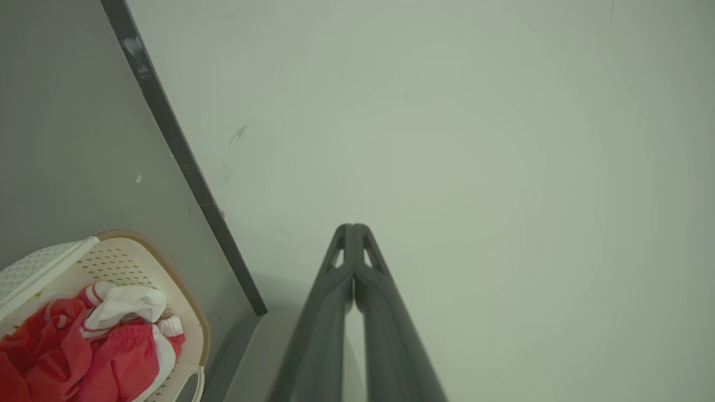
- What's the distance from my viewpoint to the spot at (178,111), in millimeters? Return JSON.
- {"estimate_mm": 555}
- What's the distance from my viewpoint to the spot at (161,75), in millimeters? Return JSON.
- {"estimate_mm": 516}
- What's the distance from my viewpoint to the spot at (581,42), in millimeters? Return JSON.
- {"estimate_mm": 399}
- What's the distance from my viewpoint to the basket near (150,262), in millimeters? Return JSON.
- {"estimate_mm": 395}
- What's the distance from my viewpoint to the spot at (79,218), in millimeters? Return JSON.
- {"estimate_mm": 411}
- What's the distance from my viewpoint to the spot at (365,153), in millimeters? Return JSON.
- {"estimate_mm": 550}
